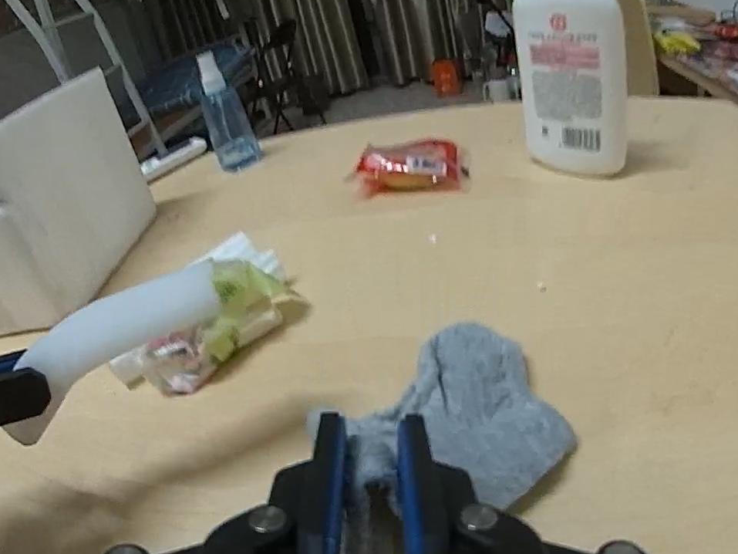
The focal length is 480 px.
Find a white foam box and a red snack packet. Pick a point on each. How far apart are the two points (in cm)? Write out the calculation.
White foam box: pixel (24, 221), depth ≈ 25.9 cm
Red snack packet: pixel (418, 164), depth ≈ 32.6 cm
Difference in the image plane ≈ 27.6 cm
Depth difference = 32.6 − 25.9 = 6.7 cm
Distance = √(difference in the image plane² + depth difference²) = √(27.6² + 6.7²) = 28.4 cm
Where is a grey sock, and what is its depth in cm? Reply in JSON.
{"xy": [486, 426], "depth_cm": 15.9}
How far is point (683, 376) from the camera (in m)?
0.167
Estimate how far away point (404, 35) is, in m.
3.092
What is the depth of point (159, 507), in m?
0.175
